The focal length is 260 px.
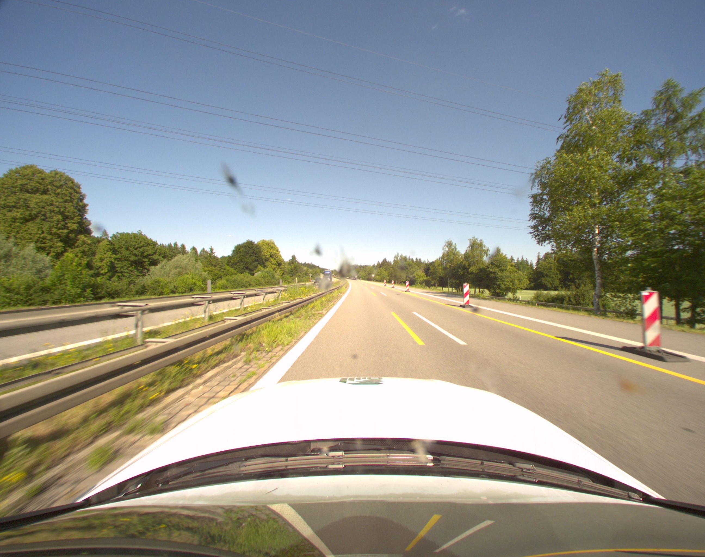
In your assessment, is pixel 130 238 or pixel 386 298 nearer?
pixel 386 298

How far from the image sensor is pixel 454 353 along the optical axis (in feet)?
17.4

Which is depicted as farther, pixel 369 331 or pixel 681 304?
pixel 681 304

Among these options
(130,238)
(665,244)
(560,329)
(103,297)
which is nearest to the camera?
(560,329)

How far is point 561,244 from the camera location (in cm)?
1615

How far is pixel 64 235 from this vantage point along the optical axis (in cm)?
5476

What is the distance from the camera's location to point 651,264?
9.51m

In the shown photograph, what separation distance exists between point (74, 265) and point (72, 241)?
6124cm

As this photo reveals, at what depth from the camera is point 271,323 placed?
24.0ft

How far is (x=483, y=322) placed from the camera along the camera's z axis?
875 cm

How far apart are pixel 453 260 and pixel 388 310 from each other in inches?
2812

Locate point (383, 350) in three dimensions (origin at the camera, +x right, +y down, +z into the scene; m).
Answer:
(0.57, 1.57, 5.70)

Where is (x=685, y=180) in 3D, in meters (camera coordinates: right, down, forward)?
(11.97, -3.47, 9.64)

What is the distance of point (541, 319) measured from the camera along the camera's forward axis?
9093 millimetres

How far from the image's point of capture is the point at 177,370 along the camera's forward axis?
11.9 ft

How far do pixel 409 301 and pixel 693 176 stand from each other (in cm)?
1297

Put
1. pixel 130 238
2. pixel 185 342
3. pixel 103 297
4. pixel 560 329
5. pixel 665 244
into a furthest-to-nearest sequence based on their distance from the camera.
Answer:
pixel 130 238, pixel 103 297, pixel 665 244, pixel 560 329, pixel 185 342

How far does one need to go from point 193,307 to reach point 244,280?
3577cm

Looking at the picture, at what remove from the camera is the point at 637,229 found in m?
10.6

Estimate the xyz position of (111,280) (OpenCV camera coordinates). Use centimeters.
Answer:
(-1902, 25, 2041)

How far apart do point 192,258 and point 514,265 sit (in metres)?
59.9

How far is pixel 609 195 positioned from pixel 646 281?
451cm
